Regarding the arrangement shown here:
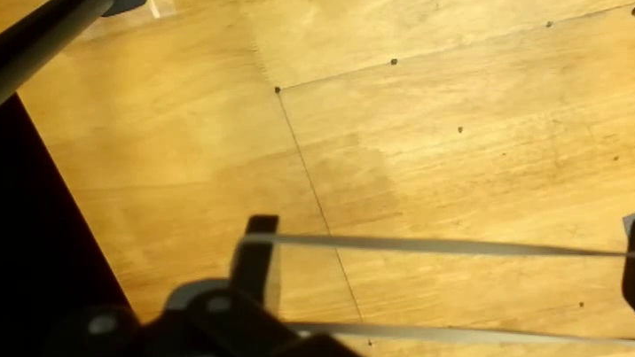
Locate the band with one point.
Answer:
(475, 247)

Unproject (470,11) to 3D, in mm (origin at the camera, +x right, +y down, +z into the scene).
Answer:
(125, -137, 525)

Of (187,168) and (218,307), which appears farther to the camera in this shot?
(187,168)

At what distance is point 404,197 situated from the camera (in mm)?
619

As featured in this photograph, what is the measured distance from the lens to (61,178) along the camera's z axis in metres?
0.650

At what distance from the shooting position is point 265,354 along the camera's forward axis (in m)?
0.097

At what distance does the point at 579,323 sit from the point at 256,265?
2.059ft

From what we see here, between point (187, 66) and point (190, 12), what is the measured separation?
0.048 metres

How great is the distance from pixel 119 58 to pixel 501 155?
0.351m

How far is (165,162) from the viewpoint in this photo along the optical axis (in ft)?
2.015

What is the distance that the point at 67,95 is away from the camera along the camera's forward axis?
0.585 meters

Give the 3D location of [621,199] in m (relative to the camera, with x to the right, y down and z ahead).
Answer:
(0.283, 0.020, 0.603)

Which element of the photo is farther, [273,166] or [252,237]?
[273,166]

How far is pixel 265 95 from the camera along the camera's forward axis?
0.573m

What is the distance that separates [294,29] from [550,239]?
0.319 m

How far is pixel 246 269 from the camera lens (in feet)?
0.429

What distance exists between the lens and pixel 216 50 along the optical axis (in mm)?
555

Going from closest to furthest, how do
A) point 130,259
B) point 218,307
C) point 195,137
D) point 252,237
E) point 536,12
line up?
point 218,307 → point 252,237 → point 536,12 → point 195,137 → point 130,259
